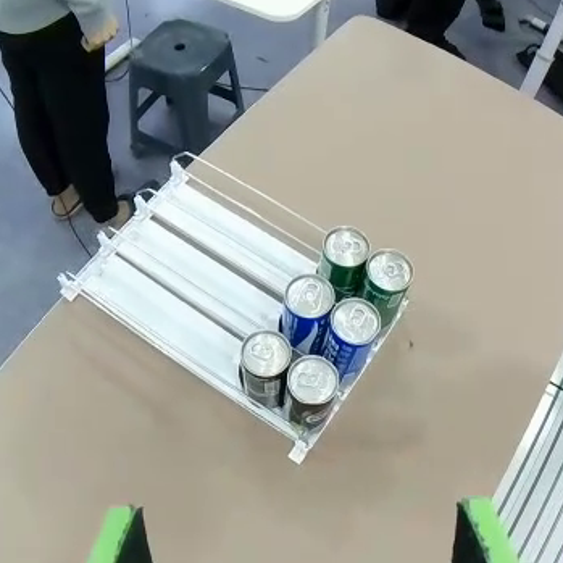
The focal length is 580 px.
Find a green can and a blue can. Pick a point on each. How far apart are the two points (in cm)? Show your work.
Green can: at (344, 247), depth ≈ 61.6 cm
Blue can: at (308, 299), depth ≈ 58.9 cm
Offset across the image ≈ 6.9 cm
Depth offset = 61.6 - 58.9 = 2.7 cm
Total distance = sqrt(offset across the image^2 + depth offset^2) = sqrt(6.9^2 + 2.7^2) = 7.4 cm
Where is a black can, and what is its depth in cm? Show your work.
Pixel: (265, 358)
Opposite edges: (241, 365), (286, 371)
Size in the image = sqrt((286 - 241)^2 + (371 - 365)^2) = 45 px
Actual size ≈ 4.5 cm
Depth = focal length * actual size / size in the image = 580 * 4.5 / 45 = 58.0 cm
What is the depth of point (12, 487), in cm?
61.8
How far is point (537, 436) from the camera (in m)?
0.836
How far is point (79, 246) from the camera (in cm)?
177.6
